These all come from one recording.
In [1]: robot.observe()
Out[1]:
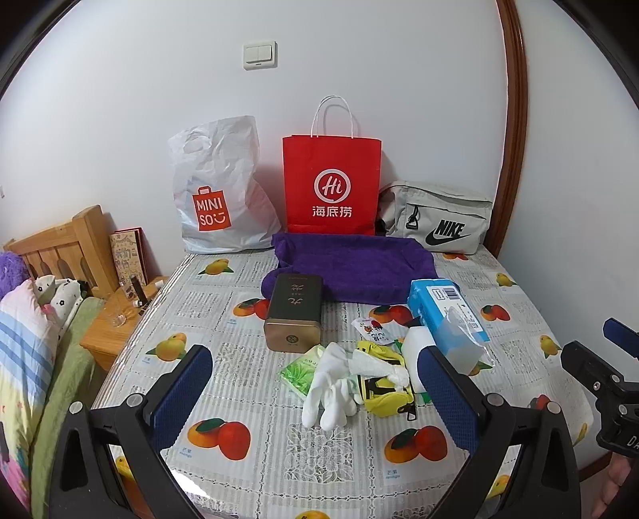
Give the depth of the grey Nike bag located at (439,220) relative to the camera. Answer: It's 57.1 cm away.
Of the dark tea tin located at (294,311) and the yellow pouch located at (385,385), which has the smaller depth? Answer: the yellow pouch
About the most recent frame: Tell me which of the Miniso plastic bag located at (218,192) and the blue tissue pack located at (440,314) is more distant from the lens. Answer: The more distant is the Miniso plastic bag.
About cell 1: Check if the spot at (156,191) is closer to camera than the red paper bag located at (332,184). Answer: no
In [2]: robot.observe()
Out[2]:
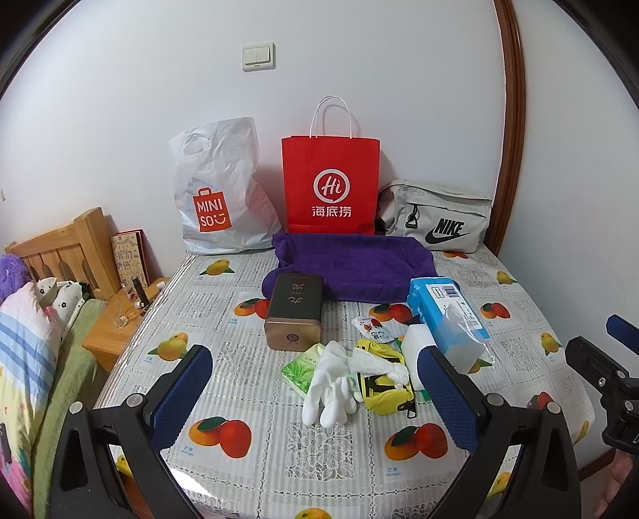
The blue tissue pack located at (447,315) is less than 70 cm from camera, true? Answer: yes
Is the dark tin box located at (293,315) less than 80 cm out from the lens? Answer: yes
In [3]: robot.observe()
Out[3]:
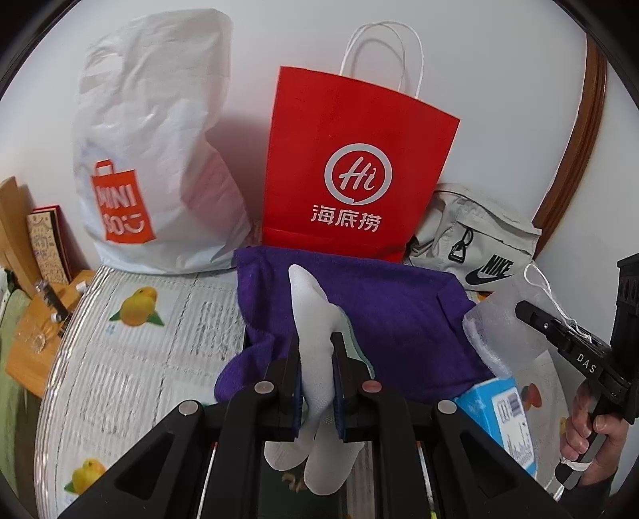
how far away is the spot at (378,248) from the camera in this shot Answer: Roughly 36.4 cm.
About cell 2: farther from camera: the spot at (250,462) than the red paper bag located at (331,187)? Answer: no
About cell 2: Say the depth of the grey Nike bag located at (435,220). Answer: The depth is 57.5 cm.
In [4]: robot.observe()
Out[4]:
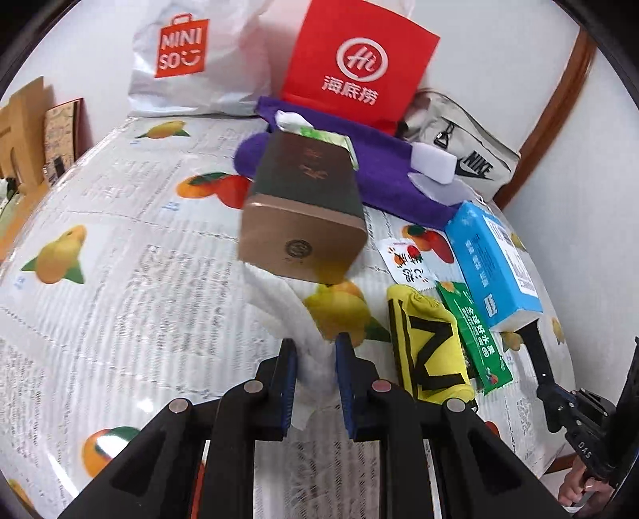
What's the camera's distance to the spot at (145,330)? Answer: Depth: 12.4 cm.
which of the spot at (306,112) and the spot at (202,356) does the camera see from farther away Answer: I'd go with the spot at (306,112).
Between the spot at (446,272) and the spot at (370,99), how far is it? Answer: approx 32.5 cm
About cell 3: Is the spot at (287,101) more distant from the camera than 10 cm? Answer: yes
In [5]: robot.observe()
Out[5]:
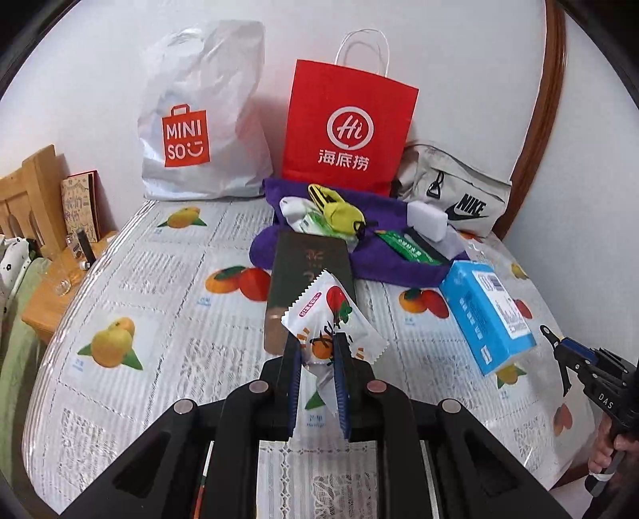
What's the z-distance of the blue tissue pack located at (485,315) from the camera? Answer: I'd estimate 24.6 cm.
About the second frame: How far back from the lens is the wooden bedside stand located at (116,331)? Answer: About 57.4 cm.
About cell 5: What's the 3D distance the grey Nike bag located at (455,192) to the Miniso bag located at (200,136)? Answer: They're about 51.1 cm apart.
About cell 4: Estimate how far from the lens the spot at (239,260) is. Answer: Depth: 16.9 cm.
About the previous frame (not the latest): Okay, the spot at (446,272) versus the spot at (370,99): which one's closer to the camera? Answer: the spot at (446,272)
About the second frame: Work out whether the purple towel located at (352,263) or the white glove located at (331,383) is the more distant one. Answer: It would be the purple towel.
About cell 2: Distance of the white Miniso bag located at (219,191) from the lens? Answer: About 47.2 cm from the camera.
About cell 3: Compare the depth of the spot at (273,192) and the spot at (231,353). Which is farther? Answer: That would be the spot at (273,192).
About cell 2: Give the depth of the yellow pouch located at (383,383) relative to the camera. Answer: I'd estimate 28.9 cm.
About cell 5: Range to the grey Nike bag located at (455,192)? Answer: It's roughly 45.7 cm from the lens.
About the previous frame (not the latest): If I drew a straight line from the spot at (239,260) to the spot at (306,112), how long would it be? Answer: Roughly 32.0 cm in a straight line.
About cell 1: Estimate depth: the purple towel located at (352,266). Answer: Looks like 54.9 cm.
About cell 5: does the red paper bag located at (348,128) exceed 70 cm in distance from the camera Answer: no
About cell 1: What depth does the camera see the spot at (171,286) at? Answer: It's roughly 48.3 cm from the lens.
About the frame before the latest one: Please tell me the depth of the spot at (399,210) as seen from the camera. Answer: Its depth is about 27.4 cm.
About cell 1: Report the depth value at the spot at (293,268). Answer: Depth: 53.8 cm.
